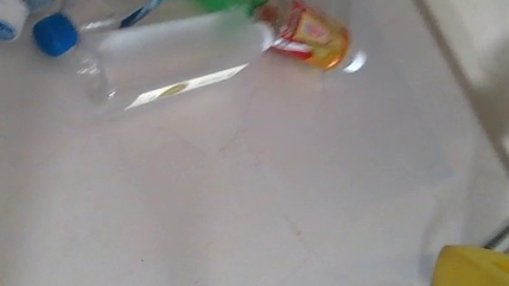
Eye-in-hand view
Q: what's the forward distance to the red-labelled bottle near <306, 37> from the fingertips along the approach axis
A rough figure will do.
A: 40 cm
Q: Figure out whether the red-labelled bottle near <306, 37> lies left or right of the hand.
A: Right
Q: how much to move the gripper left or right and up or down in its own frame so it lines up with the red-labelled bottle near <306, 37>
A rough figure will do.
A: Right: 10 cm / down: 8 cm
